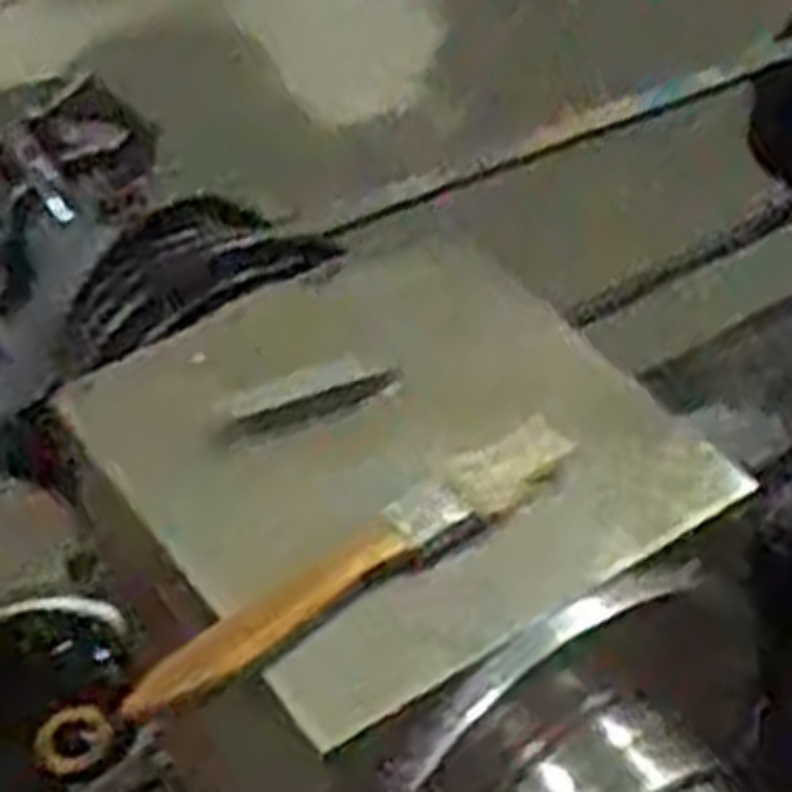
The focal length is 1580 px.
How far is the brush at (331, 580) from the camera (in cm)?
44.5
